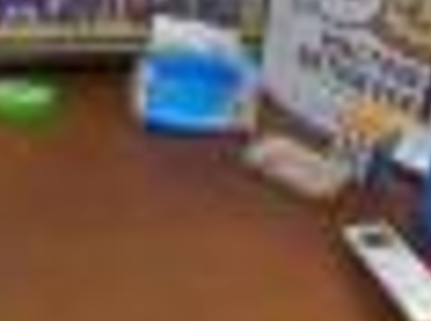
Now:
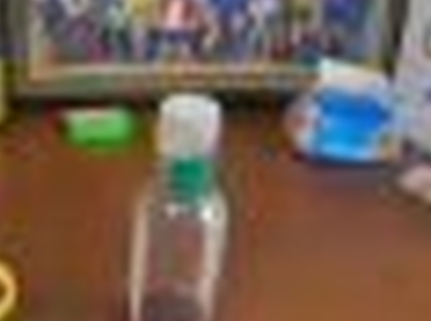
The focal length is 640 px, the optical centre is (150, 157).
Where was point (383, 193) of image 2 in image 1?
[227, 166]
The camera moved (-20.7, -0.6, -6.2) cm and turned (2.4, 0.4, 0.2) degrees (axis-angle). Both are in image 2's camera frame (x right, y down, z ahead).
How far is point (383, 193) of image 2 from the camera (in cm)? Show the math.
Match in image 1: (227, 166)
Lens distortion: too large to triangulate
Estimated depth ≈ 72.3 cm
